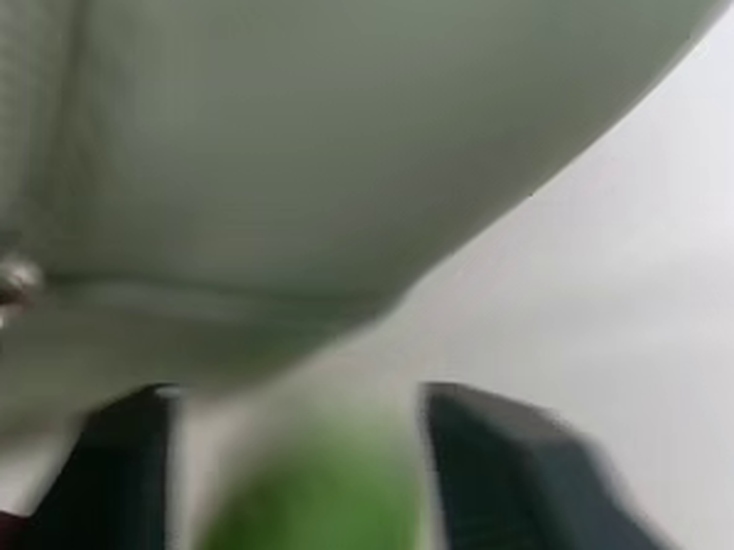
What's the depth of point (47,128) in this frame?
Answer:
66mm.
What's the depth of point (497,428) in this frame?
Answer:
80mm.
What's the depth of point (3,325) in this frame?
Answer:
83mm.
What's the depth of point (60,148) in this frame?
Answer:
68mm.
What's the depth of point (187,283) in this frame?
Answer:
87mm.
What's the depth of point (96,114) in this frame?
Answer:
67mm.
